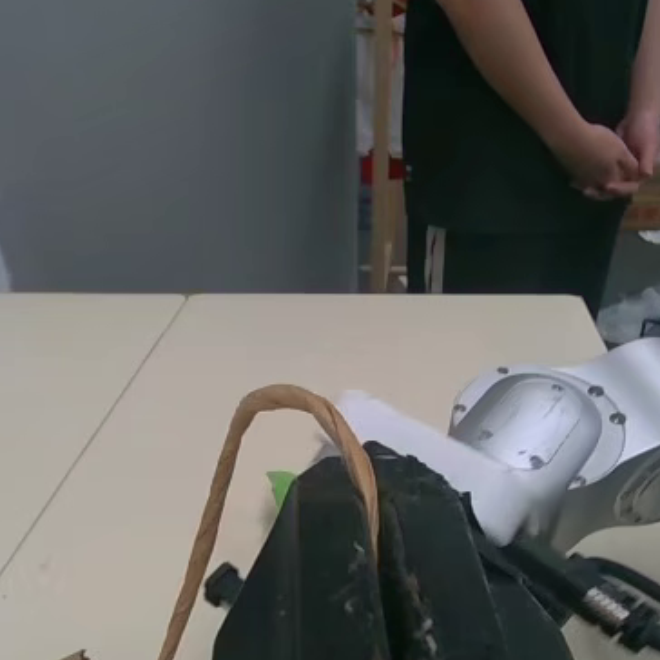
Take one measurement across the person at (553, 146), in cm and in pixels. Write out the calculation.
Physical span ≈ 32.4 cm
Endpoints: (404, 142), (659, 149)
Span in pixels = √((659 − 404)² + (149 − 142)²) = 255 px
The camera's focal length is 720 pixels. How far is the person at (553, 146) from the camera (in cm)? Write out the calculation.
Depth = focal length × physical span / span in pixels = 720 × 32.4 / 255 = 91.5 cm
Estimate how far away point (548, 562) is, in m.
0.200
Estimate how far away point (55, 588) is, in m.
0.383
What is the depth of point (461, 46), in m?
0.846
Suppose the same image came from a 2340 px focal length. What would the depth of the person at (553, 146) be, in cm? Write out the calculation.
Depth = focal length × physical span / span in pixels = 2340 × 32.4 / 255 = 297.3 cm
